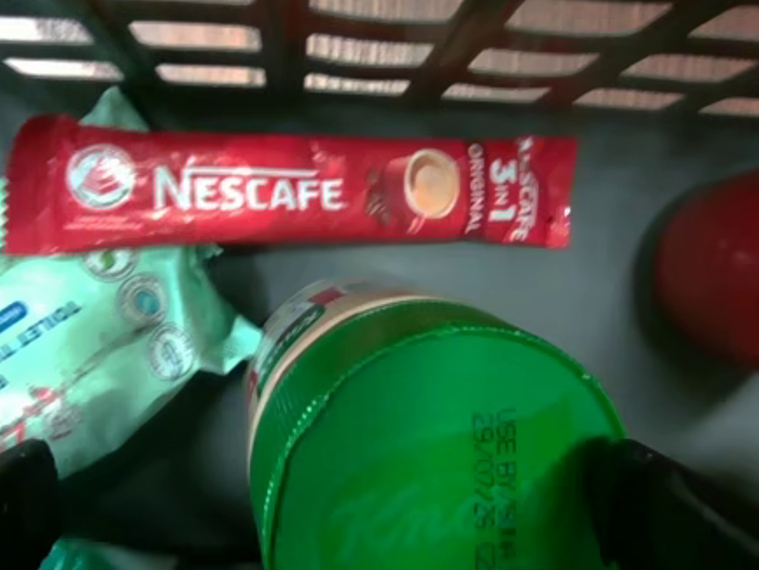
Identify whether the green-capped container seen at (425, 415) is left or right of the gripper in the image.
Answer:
right
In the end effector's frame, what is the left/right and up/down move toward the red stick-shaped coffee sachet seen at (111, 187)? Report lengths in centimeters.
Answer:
left: 5.1 cm and up: 3.1 cm
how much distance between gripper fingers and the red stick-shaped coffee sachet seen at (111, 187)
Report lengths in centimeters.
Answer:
8.2 cm
